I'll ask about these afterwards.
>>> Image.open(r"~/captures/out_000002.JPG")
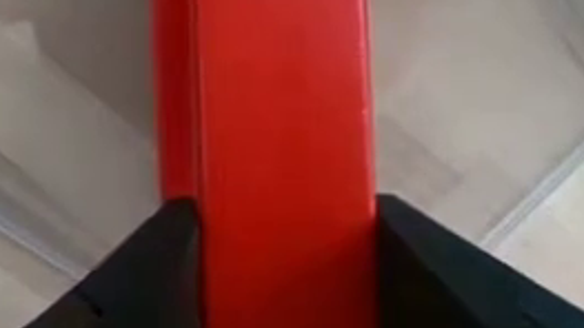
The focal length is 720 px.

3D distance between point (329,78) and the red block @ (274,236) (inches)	0.9
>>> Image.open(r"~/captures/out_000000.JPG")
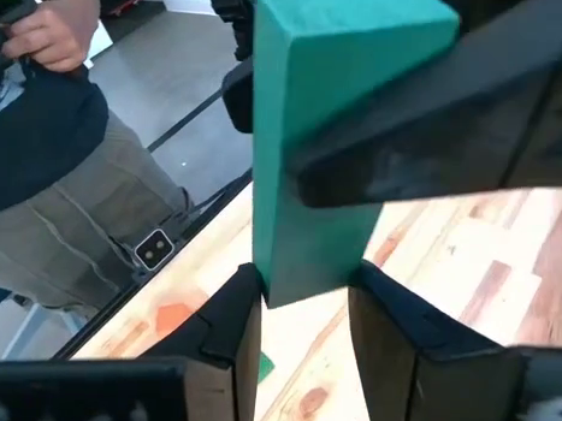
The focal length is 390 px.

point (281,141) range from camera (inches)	2.4
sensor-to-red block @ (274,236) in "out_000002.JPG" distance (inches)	3.8
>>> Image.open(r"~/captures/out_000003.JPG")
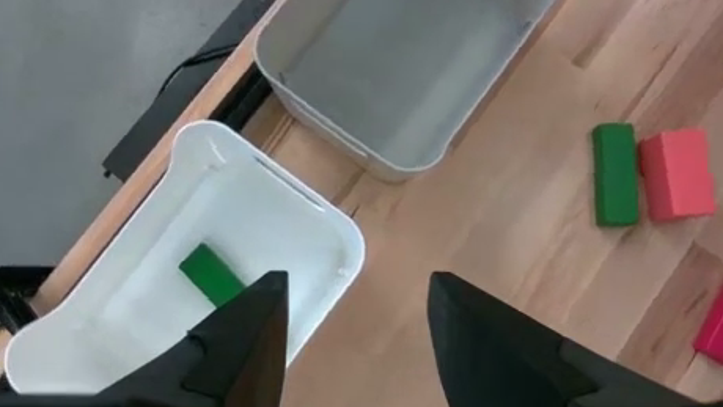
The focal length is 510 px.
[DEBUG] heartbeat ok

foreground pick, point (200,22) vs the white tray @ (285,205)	white tray @ (285,205)
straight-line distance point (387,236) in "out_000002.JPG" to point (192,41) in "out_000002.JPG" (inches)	1.4
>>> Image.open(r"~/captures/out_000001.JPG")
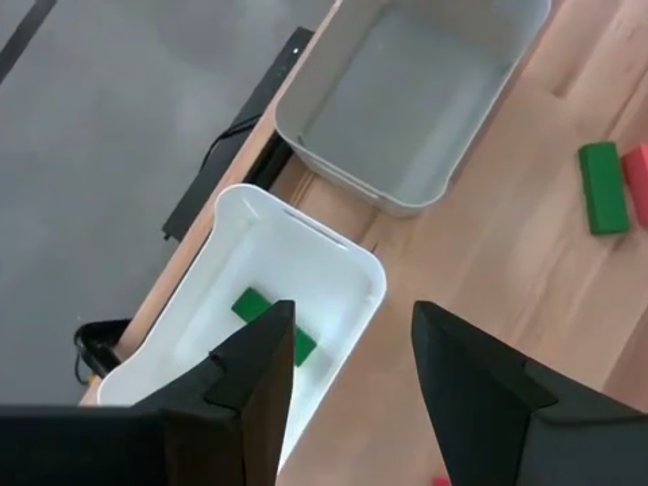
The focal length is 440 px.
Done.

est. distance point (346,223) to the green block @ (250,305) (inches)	4.2
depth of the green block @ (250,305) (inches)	14.4
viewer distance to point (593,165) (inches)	13.9
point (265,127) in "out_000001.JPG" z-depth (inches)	15.5
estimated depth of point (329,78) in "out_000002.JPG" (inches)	3.8
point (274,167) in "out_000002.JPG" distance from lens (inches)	3.8
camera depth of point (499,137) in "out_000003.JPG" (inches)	15.4
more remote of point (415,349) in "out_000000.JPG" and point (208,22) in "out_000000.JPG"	point (208,22) in "out_000000.JPG"
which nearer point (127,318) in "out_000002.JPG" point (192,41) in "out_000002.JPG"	point (127,318) in "out_000002.JPG"
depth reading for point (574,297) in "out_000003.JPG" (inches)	14.6
